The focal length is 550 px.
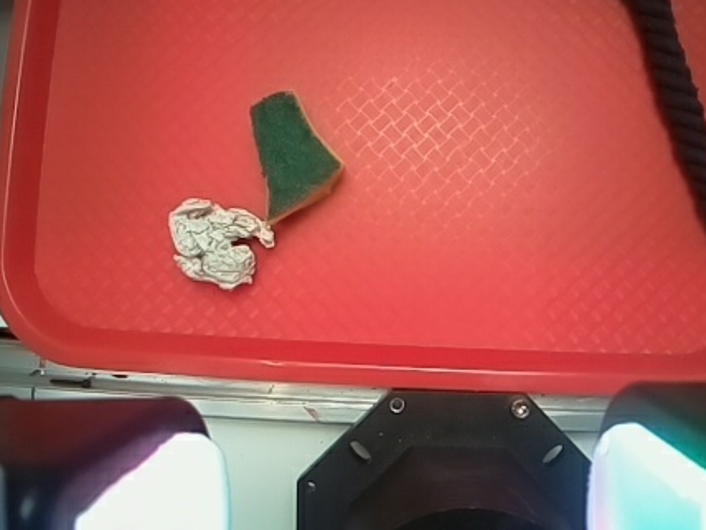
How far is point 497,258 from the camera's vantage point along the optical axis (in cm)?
27.5

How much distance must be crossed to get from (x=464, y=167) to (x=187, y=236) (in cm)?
14.3

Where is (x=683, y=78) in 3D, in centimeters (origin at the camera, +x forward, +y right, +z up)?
(25.6, 16.7, 9.4)

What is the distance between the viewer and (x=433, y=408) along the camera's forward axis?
0.267 m

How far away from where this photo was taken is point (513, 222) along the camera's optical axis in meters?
0.275

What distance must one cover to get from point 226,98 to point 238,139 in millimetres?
23

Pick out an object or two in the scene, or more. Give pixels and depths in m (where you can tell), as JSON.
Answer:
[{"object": "blue rope", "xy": [660, 47]}, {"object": "tray", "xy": [380, 329], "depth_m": 0.280}]

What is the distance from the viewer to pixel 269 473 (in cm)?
28.6

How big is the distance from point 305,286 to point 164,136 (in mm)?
111

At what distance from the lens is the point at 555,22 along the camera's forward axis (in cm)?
27.3

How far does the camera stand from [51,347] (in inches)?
11.23

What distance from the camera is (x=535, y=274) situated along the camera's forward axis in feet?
0.898

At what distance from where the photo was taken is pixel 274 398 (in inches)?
11.25

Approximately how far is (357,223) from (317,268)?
3.1 centimetres

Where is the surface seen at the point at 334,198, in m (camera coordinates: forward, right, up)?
(0.282, -0.010, 0.034)
